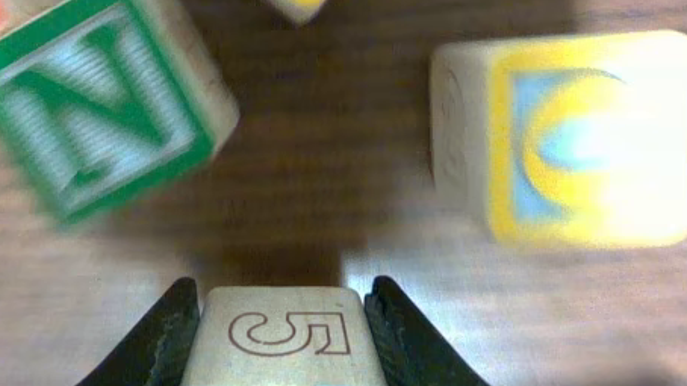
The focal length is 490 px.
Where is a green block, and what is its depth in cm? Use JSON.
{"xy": [108, 105], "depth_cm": 7.1}
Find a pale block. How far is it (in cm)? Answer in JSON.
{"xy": [568, 111], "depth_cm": 7.0}
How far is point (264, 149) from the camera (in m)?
0.103
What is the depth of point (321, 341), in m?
0.076
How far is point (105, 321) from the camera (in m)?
0.111
